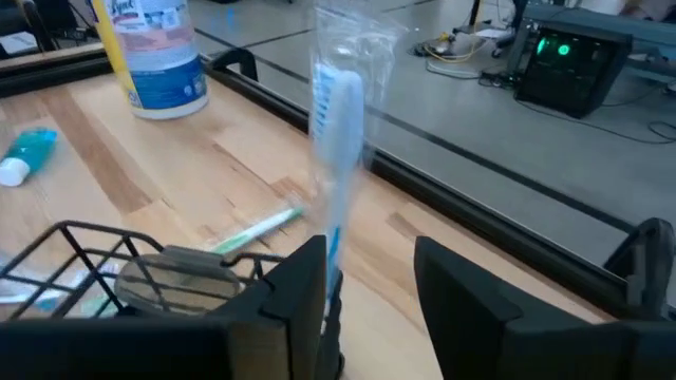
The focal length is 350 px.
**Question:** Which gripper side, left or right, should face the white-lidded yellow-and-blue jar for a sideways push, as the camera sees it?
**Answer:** left

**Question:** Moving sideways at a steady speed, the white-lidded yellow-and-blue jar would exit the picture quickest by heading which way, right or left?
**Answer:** left

